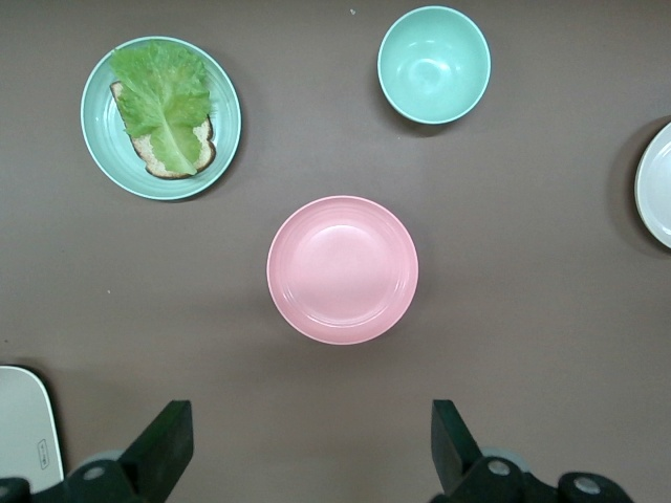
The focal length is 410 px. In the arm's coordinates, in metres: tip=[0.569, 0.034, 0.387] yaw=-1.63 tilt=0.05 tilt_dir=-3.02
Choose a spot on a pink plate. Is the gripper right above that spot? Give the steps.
Pink plate: at (343, 256)
Going straight down, the gripper lands at: (328, 261)
Error right in the image ≈ 0.021 m
Error up in the image ≈ 0.006 m
Image right, in the arm's axes = (cos(yaw), sin(yaw)) = (cos(-1.63), sin(-1.63)) = (-0.059, -0.998)
Image up, in the arm's axes = (-sin(yaw), cos(yaw)) = (0.998, -0.059)
Move = error right × image right + error up × image up = 0.021 × (-0.059, -0.998) + 0.006 × (0.998, -0.059) = (0.005, -0.021) m
New position = tip + move = (0.569, 0.034) + (0.005, -0.021) = (0.574, 0.013) m
Distance to move = √(0.005² + (-0.021)²) = 0.022 m
Lined up (within 0.02 m)? 0.022 ≥ 0.02, so no
